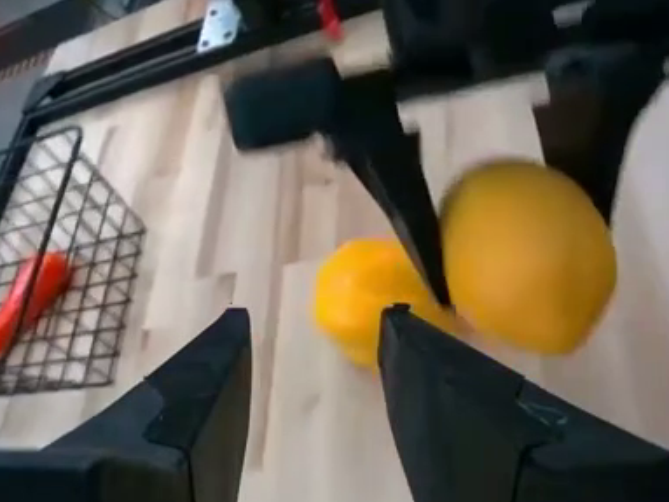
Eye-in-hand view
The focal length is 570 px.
How much deeper does the point at (177, 51) sit in the image than the point at (112, 411)? 23.6 in.
what is distance of the point at (18, 88) to the camera 110.3 in.
Compute the depth of the point at (430, 410) in camera coordinates. 3.3 in.
Is the point at (268, 411) in excess of 10 in from the lens? Return a boolean. True
Need the closer of the point at (203, 69) and the point at (208, 189) to the camera. The point at (208, 189).
